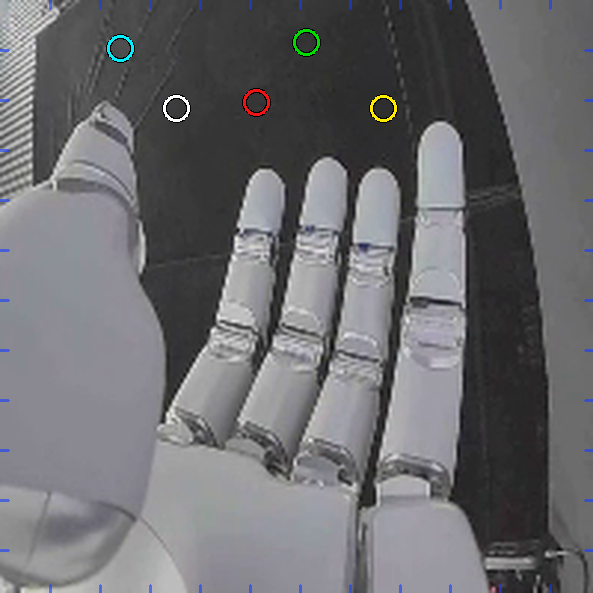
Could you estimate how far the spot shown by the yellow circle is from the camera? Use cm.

76.6 centimeters

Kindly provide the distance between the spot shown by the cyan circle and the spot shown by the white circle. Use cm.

28.9 centimeters

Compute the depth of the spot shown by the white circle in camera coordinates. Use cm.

91.9 centimeters

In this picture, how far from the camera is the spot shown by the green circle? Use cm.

81.5 centimeters

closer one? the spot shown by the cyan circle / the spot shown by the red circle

The spot shown by the red circle

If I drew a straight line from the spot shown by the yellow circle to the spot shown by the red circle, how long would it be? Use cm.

27.6 centimeters

